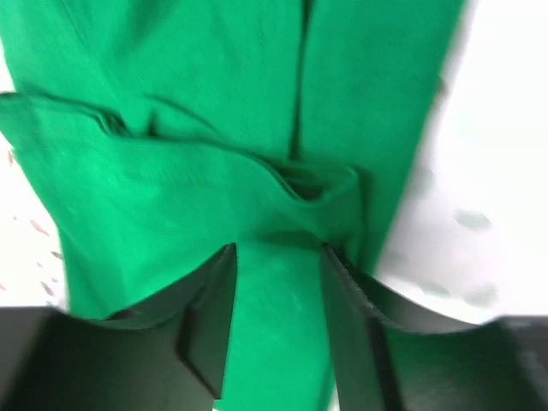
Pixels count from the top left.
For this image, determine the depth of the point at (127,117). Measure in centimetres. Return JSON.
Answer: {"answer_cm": 16.3}
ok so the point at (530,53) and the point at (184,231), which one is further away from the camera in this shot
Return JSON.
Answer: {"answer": "point at (184,231)"}
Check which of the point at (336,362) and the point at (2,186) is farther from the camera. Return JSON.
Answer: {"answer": "point at (2,186)"}
